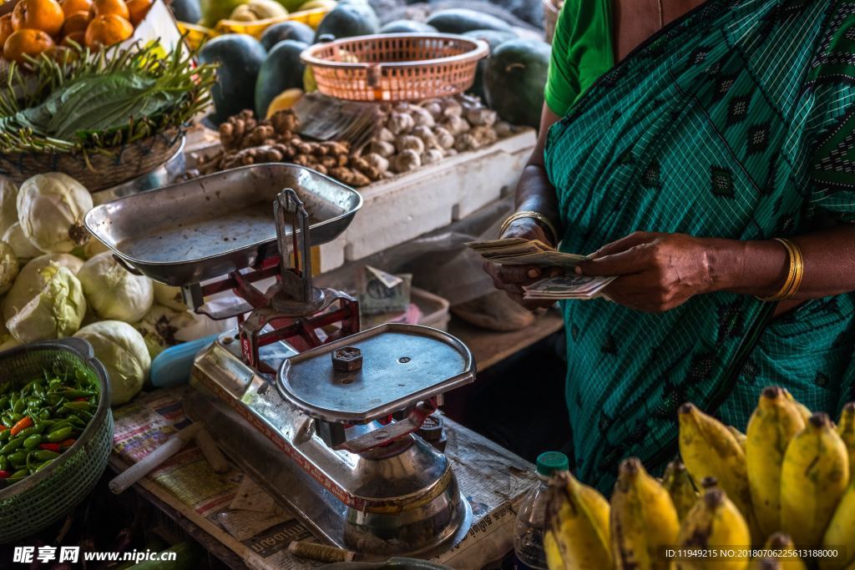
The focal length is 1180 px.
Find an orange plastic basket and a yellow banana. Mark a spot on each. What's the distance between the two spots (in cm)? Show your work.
Orange plastic basket: pixel (394, 66), depth ≈ 194.4 cm
Yellow banana: pixel (770, 455), depth ≈ 97.8 cm
Offset in the image plane ≈ 60.6 cm
Depth offset = 194.4 - 97.8 = 96.6 cm
Distance = sqrt(offset in the image plane^2 + depth offset^2) = sqrt(60.6^2 + 96.6^2) = 114.0 cm
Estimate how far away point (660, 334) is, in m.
1.377
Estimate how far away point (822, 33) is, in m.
1.232
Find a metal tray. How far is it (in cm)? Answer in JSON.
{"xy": [216, 219], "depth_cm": 147.9}
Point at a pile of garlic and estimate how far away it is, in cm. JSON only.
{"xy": [432, 133], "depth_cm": 201.8}
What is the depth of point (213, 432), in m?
1.447
